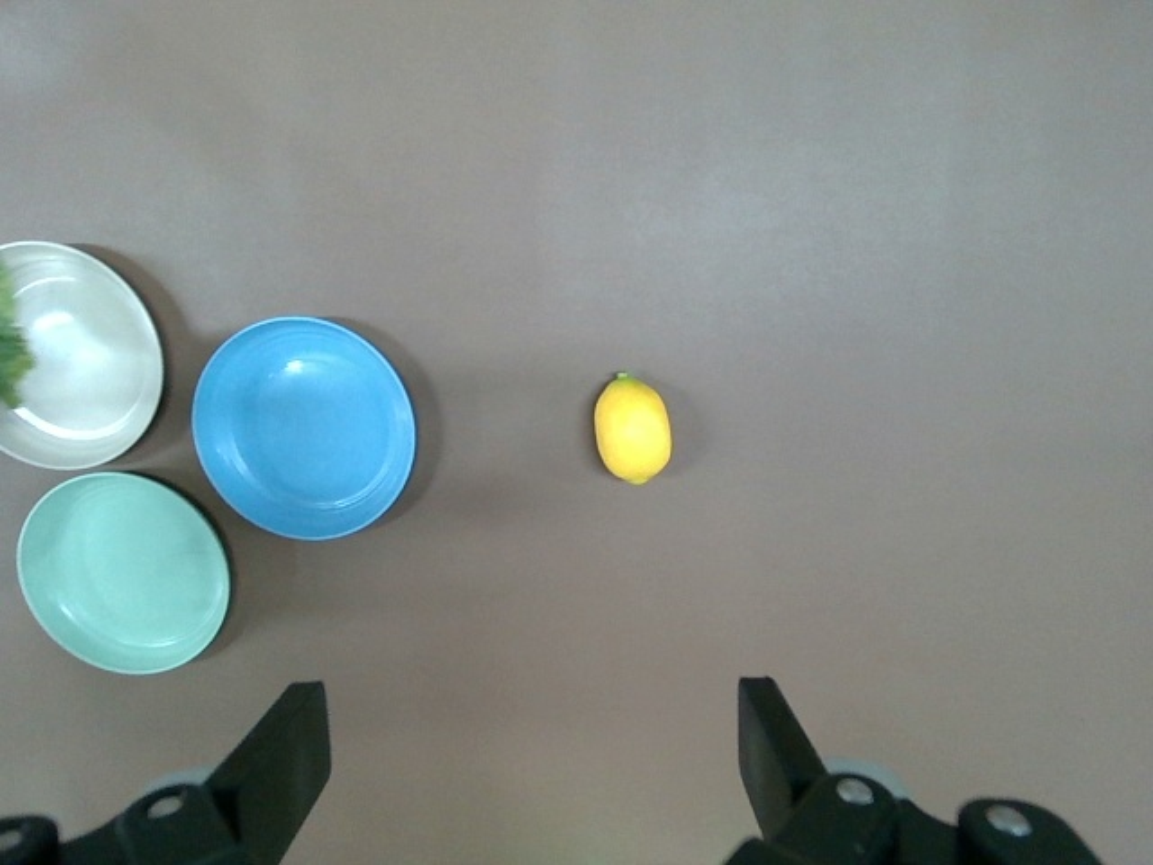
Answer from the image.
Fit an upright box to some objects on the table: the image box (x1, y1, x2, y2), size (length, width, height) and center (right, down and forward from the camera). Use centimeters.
1. blue plate: [193, 317, 416, 541]; [19.3, 18.9, 2.6]; [-23.8, -0.2, 61.7] cm

